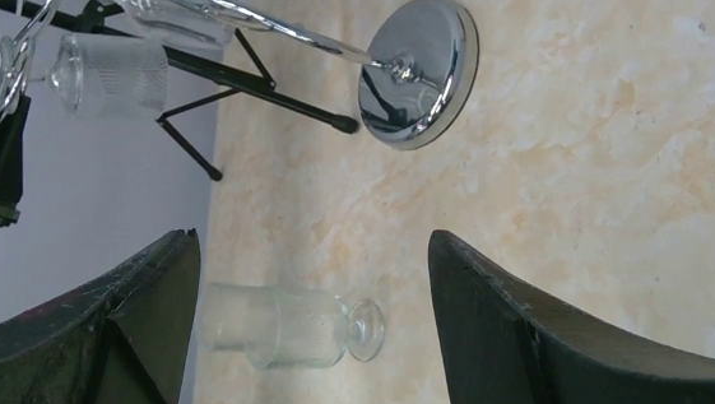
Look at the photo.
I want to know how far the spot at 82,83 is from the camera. about 38.4 cm
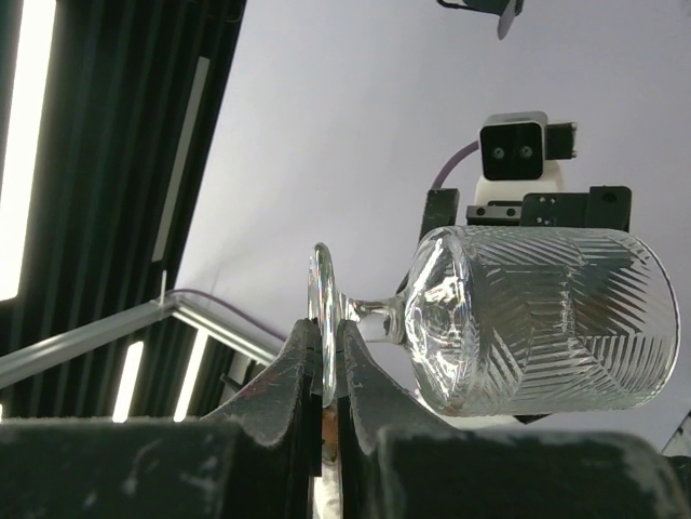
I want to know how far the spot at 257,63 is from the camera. about 83.5 cm
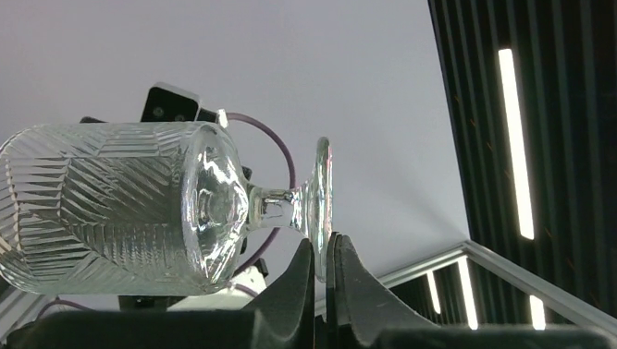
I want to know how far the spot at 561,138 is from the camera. about 199.1 cm
